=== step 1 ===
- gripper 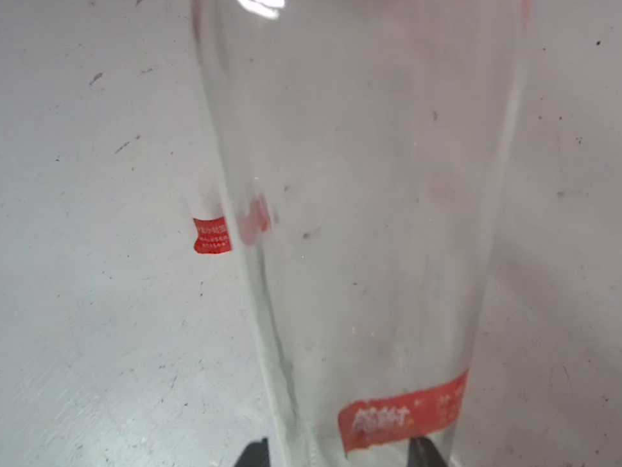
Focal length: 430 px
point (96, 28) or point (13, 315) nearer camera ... Point (13, 315)
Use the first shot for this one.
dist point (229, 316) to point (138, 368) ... 0.05 m
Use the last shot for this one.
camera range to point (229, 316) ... 0.24 m
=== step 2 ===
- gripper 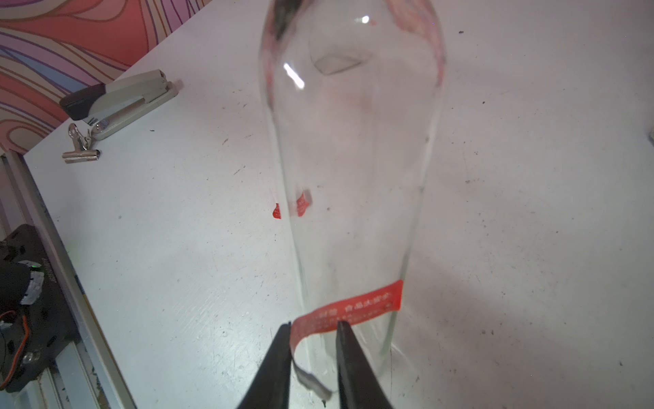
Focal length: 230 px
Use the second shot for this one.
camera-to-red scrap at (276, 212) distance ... 0.26 m
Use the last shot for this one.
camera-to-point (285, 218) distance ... 0.26 m
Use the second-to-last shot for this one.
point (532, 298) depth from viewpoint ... 0.22 m
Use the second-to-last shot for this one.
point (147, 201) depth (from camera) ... 0.26 m
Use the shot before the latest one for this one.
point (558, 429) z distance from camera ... 0.20 m
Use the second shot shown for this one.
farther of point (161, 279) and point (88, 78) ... Point (88, 78)
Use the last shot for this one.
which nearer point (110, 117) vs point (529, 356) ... Point (529, 356)
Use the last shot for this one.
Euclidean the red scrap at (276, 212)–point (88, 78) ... 0.51 m
